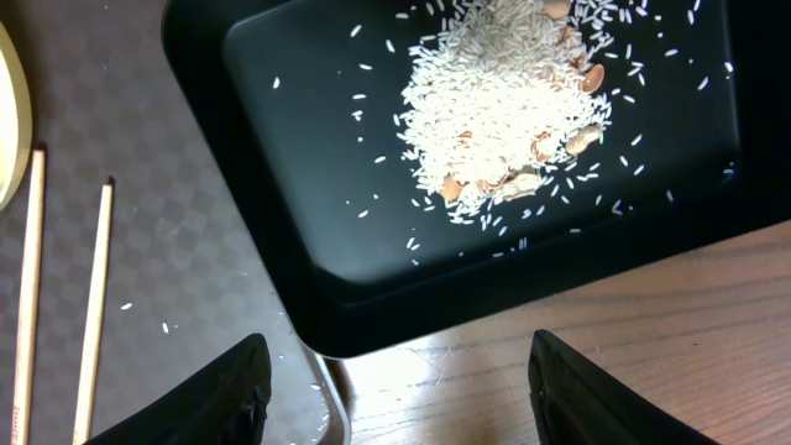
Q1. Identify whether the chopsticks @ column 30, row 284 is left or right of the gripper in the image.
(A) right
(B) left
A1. B

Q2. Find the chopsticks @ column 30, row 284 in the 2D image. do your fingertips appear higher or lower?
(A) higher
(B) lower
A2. B

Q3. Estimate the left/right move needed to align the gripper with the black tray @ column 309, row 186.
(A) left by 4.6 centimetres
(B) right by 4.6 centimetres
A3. A

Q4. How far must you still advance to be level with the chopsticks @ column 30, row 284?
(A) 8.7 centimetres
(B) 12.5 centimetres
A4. B

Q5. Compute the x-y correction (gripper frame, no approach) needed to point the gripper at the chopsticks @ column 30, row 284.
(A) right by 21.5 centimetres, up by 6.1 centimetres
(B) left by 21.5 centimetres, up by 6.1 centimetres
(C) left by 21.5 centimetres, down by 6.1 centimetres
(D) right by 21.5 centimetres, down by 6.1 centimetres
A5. C

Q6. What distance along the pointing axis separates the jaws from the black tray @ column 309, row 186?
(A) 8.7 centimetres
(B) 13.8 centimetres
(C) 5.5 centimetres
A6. B

